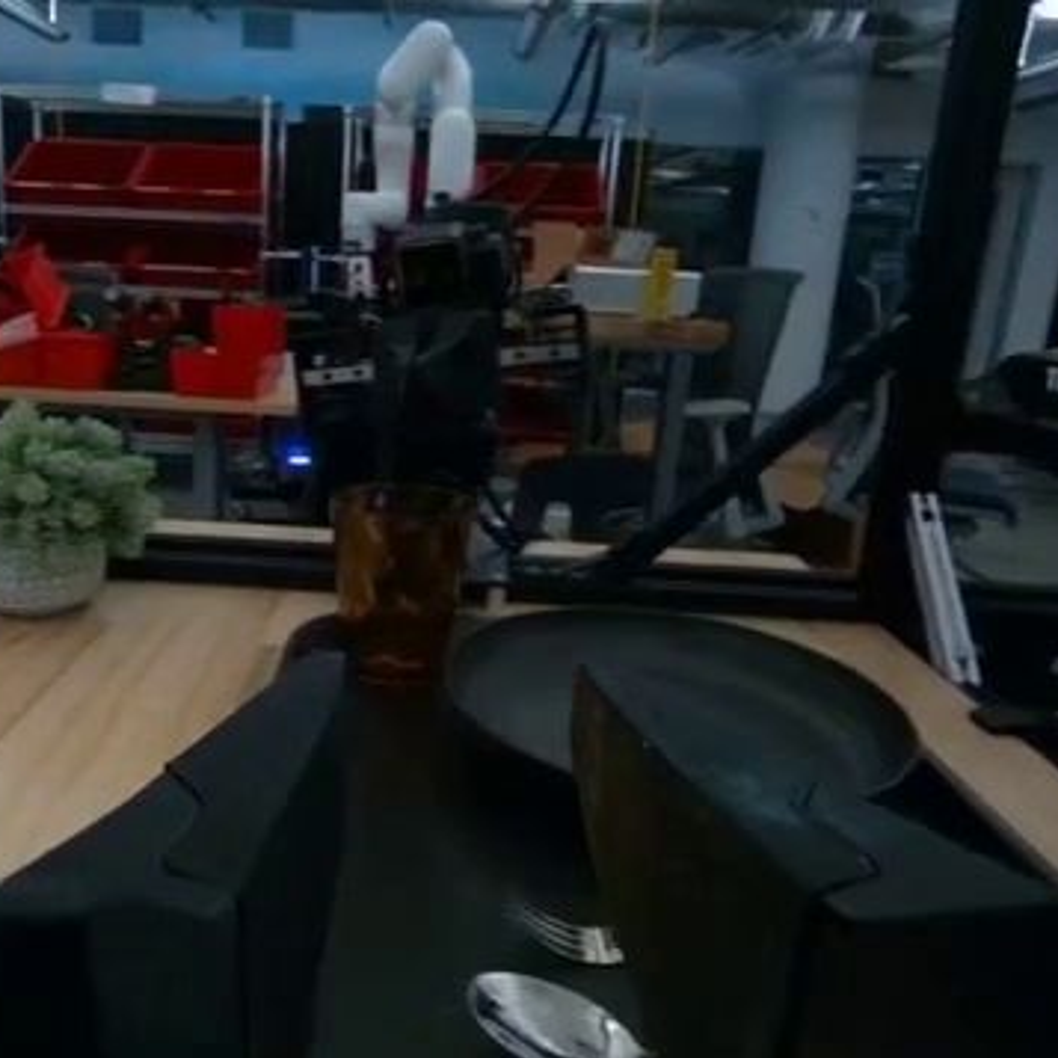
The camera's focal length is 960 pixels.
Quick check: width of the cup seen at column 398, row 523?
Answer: roughly 0.078 metres
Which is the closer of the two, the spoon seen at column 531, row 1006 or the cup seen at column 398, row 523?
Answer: the spoon
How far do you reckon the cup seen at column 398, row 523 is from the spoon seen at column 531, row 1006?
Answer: roughly 0.306 metres
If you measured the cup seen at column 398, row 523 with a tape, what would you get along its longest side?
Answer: roughly 0.125 metres
